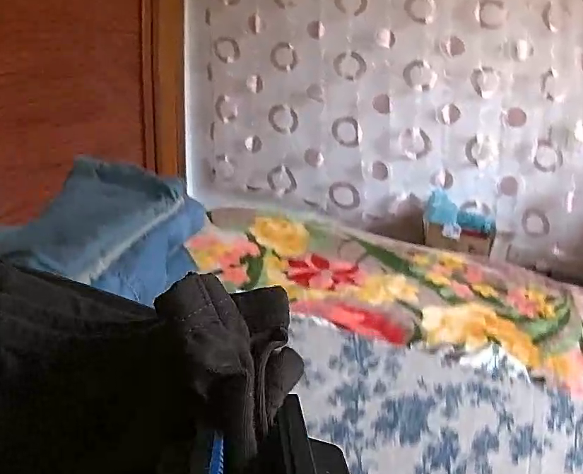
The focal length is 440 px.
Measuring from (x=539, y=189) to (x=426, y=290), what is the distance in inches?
39.54

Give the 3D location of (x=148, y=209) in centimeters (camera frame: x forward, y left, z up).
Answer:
(43.4, 14.5, 3.1)

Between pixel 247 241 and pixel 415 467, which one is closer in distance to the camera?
pixel 415 467

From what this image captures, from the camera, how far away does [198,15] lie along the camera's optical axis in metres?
2.006

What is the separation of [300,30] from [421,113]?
2.146 feet

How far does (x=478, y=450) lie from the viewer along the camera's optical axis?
0.304 m

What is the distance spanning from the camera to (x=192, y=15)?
6.618 ft

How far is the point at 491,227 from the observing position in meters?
1.765

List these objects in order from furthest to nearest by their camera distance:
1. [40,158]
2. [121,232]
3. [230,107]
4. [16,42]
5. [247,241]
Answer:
[230,107] → [247,241] → [40,158] → [16,42] → [121,232]

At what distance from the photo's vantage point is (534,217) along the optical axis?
1745 millimetres

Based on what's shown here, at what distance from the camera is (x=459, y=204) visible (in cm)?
188.0

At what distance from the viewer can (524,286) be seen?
1.172 meters

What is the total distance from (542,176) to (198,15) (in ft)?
5.822

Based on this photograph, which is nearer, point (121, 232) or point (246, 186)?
point (121, 232)

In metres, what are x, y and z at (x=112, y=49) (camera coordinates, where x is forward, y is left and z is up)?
(1.030, 0.457, 0.517)

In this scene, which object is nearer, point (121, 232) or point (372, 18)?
point (121, 232)

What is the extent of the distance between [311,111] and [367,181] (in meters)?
0.413

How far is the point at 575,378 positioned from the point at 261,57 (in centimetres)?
182.2

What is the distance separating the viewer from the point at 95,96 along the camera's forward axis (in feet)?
3.335

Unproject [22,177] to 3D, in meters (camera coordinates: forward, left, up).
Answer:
(0.841, 0.585, 0.152)

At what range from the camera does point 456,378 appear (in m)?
0.388

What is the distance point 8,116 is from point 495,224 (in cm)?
182.7

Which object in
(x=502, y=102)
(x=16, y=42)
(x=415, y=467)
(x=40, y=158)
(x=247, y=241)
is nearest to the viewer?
(x=415, y=467)
